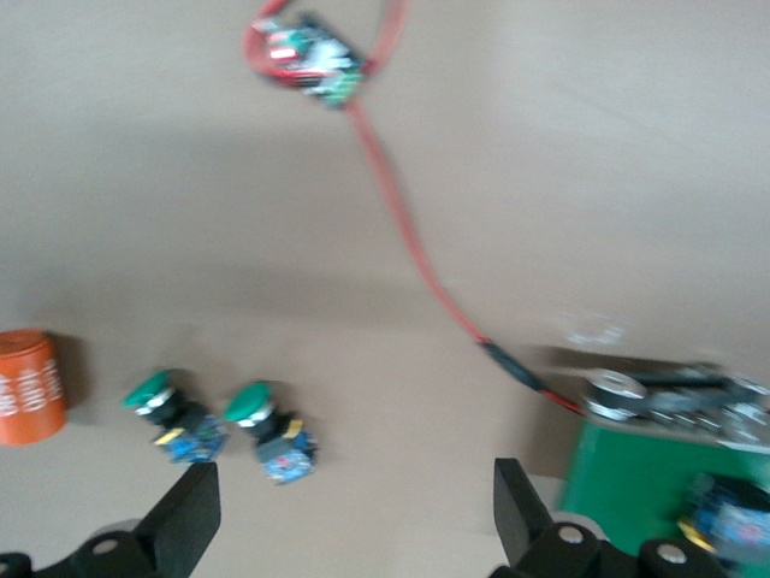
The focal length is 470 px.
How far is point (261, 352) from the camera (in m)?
0.363
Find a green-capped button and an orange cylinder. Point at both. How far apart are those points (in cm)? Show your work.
Green-capped button: pixel (255, 394), depth ≈ 36.0 cm
Orange cylinder: pixel (33, 412), depth ≈ 35.4 cm
Difference in the image plane ≈ 17.1 cm
Depth difference = 36.0 - 35.4 = 0.6 cm
Distance = √(difference in the image plane² + depth difference²) = √(17.1² + 0.6²) = 17.1 cm
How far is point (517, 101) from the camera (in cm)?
28.7
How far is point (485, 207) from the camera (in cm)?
31.2
